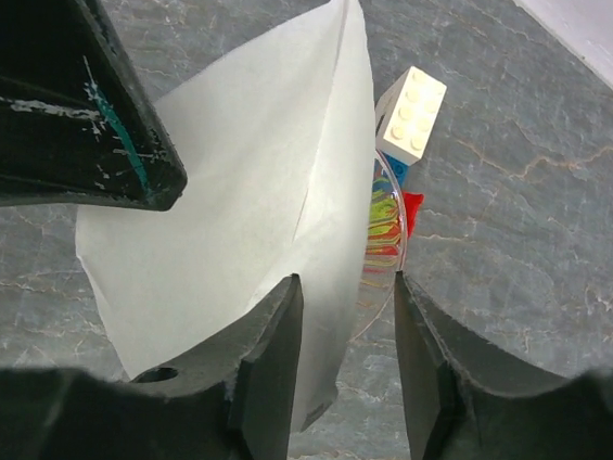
Prompt: How far is the surface at <48, 323> from where the picture was taken? Tell me briefly.
Response: That's 320 mm.

Prompt: Would you say the surface at <235, 403> or the surface at <386, 395> is farther from the camera? Tell me briefly.
Response: Farther: the surface at <386, 395>

Prompt: How far into the scene is the surface at <77, 28>, counting from the camera? Tell me briefly.
Response: It's roughly 87 mm from the lens.

Prompt: how far between the surface at <77, 28> and the surface at <235, 403>
Tell me briefly.
Response: About 70 mm.

Prompt: Tell me whether the surface at <548, 79> is closer to the camera than the surface at <330, 195>.
Response: No.

Prompt: Along the viewing direction, how far away is the surface at <33, 253>? Tell me briefly.
Response: Roughly 325 mm from the viewpoint.

